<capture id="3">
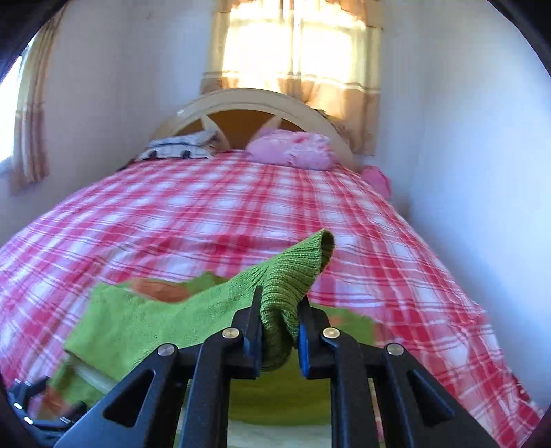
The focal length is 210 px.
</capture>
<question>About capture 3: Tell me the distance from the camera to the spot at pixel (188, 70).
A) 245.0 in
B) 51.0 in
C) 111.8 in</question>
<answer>B)</answer>
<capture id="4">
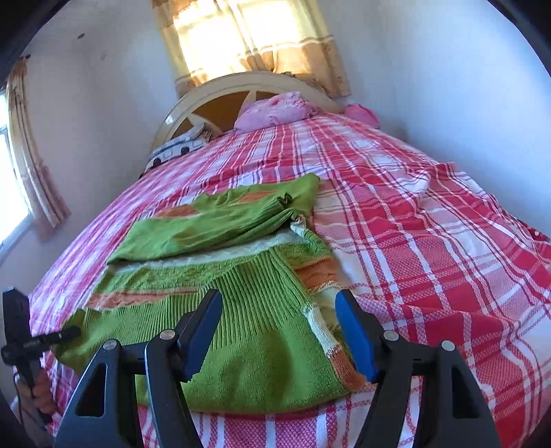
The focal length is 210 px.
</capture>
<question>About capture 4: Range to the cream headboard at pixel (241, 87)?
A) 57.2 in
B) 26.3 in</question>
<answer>A)</answer>
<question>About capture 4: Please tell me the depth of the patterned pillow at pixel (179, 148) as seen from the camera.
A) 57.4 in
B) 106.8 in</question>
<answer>A)</answer>
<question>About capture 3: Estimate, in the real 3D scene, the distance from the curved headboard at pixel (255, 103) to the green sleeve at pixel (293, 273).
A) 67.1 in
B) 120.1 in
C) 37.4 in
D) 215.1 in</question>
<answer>A)</answer>
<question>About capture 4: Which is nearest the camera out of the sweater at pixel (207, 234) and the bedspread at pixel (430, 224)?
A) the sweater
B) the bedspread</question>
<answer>B)</answer>
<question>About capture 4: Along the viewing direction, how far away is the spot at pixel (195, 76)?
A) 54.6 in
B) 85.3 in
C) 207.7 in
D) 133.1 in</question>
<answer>A)</answer>
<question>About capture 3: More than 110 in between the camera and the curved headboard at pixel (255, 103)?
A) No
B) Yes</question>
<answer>A)</answer>
